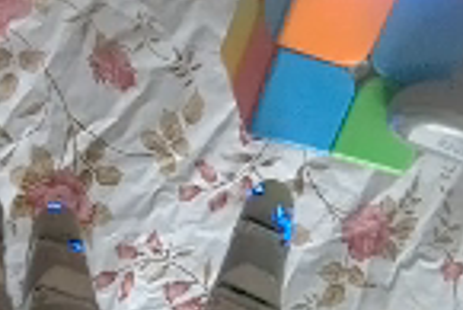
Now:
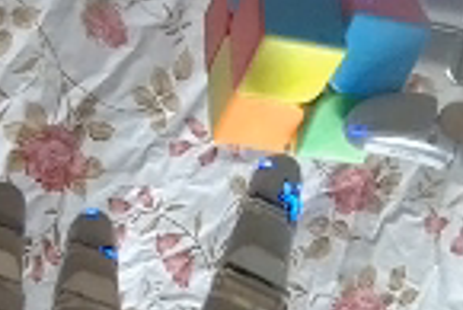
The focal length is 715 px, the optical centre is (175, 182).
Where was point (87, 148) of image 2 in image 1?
[94, 193]
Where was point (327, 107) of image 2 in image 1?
moved
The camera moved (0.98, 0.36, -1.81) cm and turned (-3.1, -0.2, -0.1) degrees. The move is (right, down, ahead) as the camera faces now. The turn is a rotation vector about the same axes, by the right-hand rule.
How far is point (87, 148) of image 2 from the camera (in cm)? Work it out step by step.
Match in image 1: (94, 193)
Lens distortion: small
With the camera's turn undone = (94, 193) rotated by (3.1, 0.2, 0.1) degrees = (96, 154)
Disparity in x = 96 - 87 = 9 px, too small to triangulate
Estimated depth ~ 62.5 cm
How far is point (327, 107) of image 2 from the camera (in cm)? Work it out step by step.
Match in image 1: it moved, so can't triangulate
Estimated depth ~ 20.9 cm
